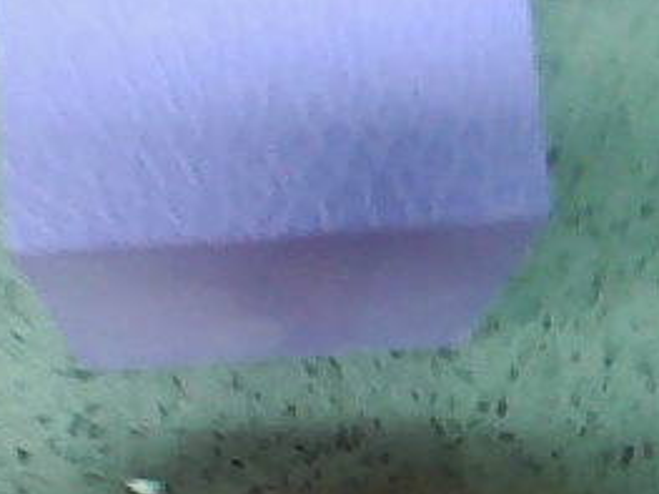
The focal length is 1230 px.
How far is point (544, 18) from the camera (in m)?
0.201
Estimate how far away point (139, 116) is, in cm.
13.8
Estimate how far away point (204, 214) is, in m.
0.136
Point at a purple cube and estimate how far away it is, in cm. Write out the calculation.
Pixel: (274, 124)
Endpoints: (0, 105), (535, 70)
Apparent span = sqrt((535 - 0)**2 + (105 - 70)**2) = 536 px
Actual span ~ 6.0 cm
Distance = focal length * actual span / apparent span = 1230 * 6.0 / 536 = 13.8 cm
